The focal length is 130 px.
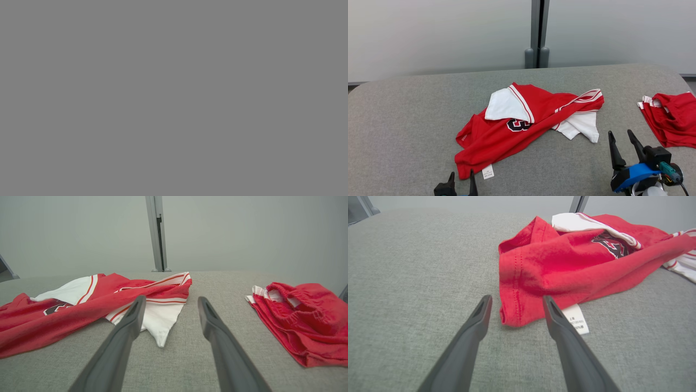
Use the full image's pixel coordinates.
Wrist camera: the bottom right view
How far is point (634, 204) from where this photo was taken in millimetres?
562

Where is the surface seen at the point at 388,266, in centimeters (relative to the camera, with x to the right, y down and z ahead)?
(-17.2, -2.9, 16.4)

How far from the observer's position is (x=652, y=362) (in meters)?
0.116

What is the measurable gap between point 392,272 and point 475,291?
11.2cm

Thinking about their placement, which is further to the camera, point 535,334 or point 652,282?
point 652,282

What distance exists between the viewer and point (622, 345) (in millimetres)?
123

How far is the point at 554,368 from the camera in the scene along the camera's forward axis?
0.357ft

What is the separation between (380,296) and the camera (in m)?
0.135

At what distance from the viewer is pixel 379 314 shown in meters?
0.122

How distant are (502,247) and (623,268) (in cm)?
14.5

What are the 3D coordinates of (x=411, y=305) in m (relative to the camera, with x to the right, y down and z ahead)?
(-0.111, 0.016, 0.131)

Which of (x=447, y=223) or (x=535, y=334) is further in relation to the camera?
(x=447, y=223)

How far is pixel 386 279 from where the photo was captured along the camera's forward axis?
150 millimetres

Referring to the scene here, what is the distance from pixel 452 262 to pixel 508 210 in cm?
54.5

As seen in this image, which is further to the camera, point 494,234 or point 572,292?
point 494,234

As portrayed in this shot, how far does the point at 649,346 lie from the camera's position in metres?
0.124

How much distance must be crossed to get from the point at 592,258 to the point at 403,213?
16.64 inches
